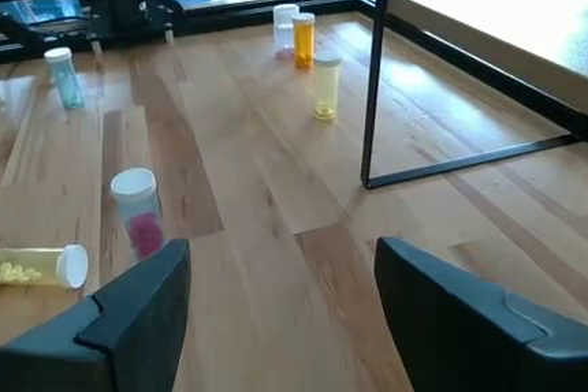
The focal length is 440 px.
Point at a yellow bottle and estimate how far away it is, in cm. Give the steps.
Position in the image: (304, 19)
Endpoints: (303, 12), (303, 68)
Apparent size = 68 - 12 = 56 px
Physical size ~ 6.6 cm
Distance = focal length * physical size / apparent size = 440 * 6.6 / 56 = 51.9 cm
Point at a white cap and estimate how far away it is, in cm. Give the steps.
Position in the image: (73, 262)
Endpoints: (72, 245), (72, 287)
Apparent size = 287 - 245 = 42 px
Physical size ~ 2.6 cm
Distance = focal length * physical size / apparent size = 440 * 2.6 / 42 = 27.2 cm
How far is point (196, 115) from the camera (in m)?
0.463
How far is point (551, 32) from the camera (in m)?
0.188
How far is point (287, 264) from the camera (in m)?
0.287
